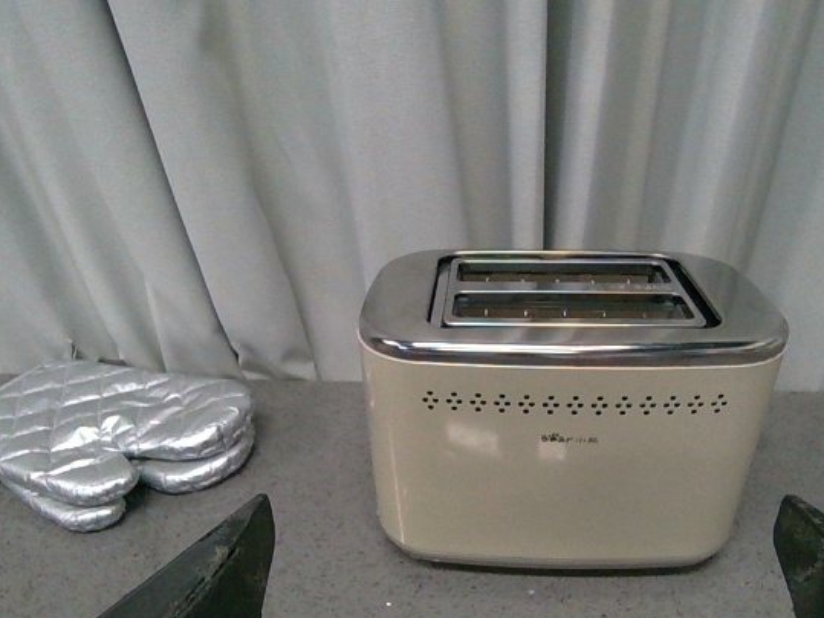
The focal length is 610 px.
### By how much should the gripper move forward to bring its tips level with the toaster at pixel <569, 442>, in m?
~0.207 m.

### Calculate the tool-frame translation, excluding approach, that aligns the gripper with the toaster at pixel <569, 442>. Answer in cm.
Right: 5.3 cm / down: 13.9 cm.

